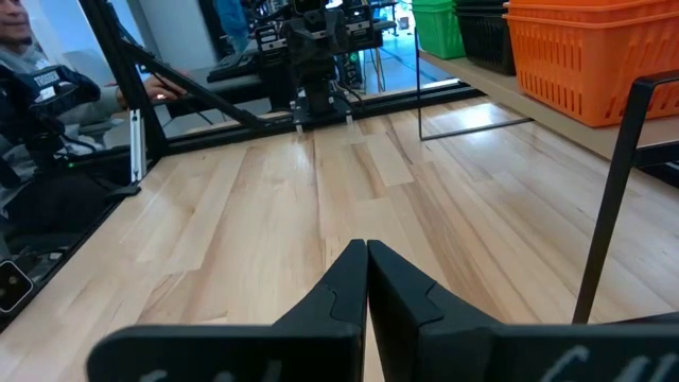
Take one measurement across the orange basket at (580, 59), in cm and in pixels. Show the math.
True size ≈ 5.4 cm
Edges: (591, 23), (592, 125)
Size in pixels = sqrt((592 - 591)^2 + (125 - 23)^2) = 102 px
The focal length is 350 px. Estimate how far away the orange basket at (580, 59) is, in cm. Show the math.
Depth = focal length * true size / size in pixels = 350 * 5.4 / 102 = 18.5 cm
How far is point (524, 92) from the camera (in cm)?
27.0
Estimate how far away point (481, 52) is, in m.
0.342
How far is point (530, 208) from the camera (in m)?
0.387
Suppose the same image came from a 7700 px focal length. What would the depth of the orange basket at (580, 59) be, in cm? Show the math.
Depth = focal length * true size / size in pixels = 7700 * 5.4 / 102 = 407.6 cm
